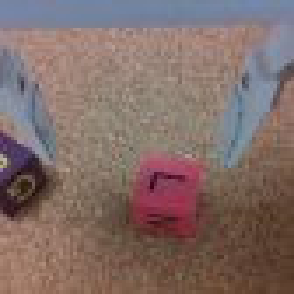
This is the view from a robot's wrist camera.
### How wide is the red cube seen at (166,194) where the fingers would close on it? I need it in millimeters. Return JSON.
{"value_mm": 31}

